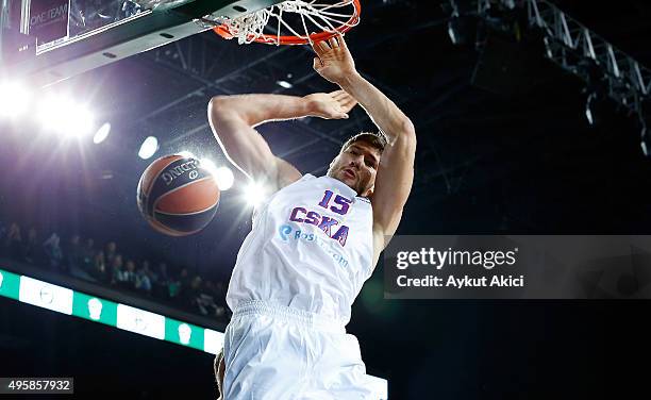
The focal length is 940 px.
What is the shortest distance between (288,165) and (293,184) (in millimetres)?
135

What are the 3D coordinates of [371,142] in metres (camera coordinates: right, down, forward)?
(0.16, -0.20, 3.29)

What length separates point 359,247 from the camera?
3055 millimetres

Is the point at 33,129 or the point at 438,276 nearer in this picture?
the point at 33,129

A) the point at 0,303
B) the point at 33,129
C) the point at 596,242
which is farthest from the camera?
the point at 596,242

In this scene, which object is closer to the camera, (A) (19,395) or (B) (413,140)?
(B) (413,140)

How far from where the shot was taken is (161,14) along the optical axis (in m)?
3.75

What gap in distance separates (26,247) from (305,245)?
6226mm

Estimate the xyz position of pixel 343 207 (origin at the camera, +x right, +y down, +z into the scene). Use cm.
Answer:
(6, 3, 308)

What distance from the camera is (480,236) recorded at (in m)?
11.4

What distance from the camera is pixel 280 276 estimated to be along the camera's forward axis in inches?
114

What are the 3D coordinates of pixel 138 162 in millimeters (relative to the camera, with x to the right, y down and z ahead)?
(-2041, -413, 10266)

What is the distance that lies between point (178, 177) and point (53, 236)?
4693 mm

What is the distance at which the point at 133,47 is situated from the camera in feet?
13.1

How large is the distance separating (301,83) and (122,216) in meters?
2.88

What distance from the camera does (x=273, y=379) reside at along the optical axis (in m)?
2.78

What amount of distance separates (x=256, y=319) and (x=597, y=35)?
7.11 metres

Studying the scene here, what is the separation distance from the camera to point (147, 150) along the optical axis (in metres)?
9.95

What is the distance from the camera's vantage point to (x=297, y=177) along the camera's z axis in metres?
3.21

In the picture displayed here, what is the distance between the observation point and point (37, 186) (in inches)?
397

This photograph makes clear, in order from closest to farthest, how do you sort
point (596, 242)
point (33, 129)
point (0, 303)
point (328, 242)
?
1. point (328, 242)
2. point (0, 303)
3. point (33, 129)
4. point (596, 242)

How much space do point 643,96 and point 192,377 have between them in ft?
17.6
